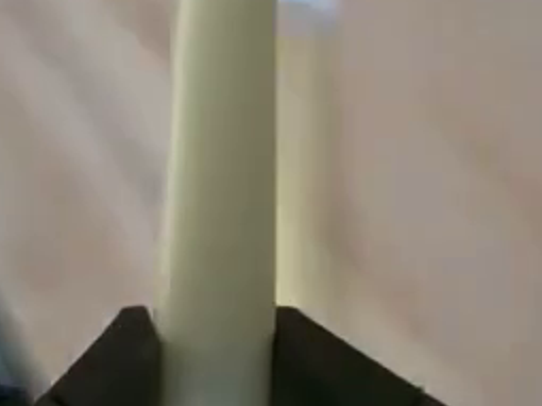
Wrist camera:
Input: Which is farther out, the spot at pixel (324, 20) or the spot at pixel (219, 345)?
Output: the spot at pixel (324, 20)
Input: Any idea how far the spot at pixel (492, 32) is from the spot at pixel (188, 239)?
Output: ~13.6cm
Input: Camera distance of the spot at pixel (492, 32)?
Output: ~19.9cm
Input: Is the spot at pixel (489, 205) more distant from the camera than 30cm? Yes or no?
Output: no
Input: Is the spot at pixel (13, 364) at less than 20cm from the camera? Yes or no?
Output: no
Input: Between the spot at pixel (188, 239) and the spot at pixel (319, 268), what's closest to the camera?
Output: the spot at pixel (188, 239)
